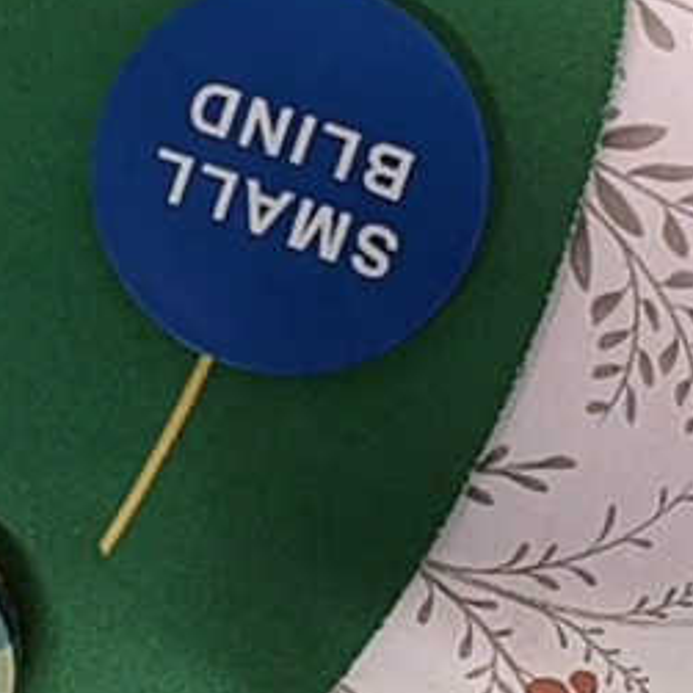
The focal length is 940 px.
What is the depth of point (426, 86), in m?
0.108
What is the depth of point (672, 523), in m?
0.120
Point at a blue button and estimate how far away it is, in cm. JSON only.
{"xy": [291, 167], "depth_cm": 11.1}
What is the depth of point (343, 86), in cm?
10.9
